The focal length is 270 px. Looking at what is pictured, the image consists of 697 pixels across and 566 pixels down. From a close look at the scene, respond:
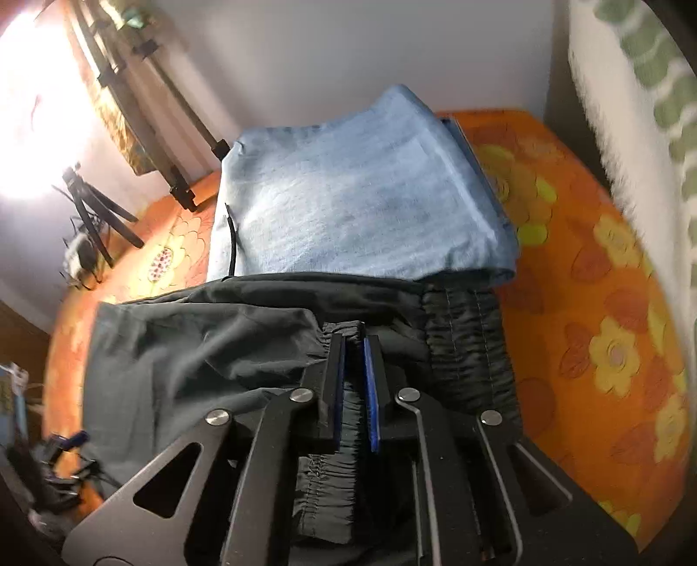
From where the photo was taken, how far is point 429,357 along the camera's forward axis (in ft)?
0.413

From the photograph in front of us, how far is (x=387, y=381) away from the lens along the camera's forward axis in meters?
0.087

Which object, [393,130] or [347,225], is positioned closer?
[347,225]

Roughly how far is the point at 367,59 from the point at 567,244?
30.4 cm

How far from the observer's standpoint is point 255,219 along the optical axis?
0.226m

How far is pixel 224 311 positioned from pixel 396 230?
0.425ft

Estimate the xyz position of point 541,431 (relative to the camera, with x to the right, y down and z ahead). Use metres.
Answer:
(0.133, 0.108, 0.131)

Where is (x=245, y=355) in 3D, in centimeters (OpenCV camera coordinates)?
(-6.6, 4.8, 15.3)

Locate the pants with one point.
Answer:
(196, 356)

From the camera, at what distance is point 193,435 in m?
0.055

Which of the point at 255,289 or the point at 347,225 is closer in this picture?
the point at 255,289

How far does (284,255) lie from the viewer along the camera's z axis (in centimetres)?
19.7

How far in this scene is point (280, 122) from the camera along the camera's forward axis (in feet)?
1.035

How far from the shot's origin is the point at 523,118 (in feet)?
1.018

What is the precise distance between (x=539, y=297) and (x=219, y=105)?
16.63 inches

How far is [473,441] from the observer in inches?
2.45

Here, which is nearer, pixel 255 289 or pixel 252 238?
pixel 255 289

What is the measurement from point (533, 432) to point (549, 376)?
0.141 feet
